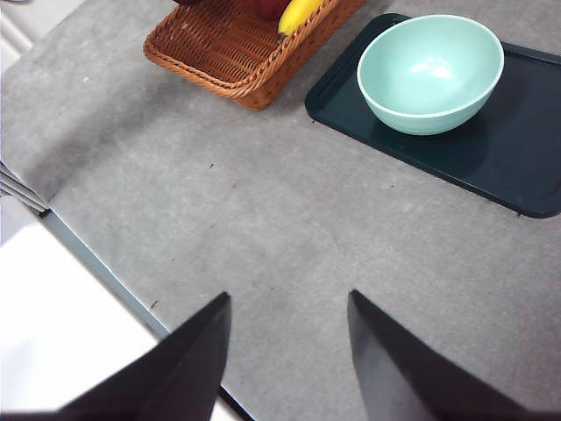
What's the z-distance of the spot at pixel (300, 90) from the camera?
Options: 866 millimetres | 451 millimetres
451 millimetres
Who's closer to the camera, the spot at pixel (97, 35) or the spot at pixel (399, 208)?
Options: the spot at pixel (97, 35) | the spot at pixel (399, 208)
the spot at pixel (399, 208)
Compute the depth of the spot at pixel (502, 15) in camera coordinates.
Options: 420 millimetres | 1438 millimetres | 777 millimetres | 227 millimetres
420 millimetres
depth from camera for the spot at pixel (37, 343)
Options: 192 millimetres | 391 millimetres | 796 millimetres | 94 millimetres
391 millimetres
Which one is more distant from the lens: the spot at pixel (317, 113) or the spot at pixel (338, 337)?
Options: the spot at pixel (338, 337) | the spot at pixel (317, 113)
the spot at pixel (317, 113)
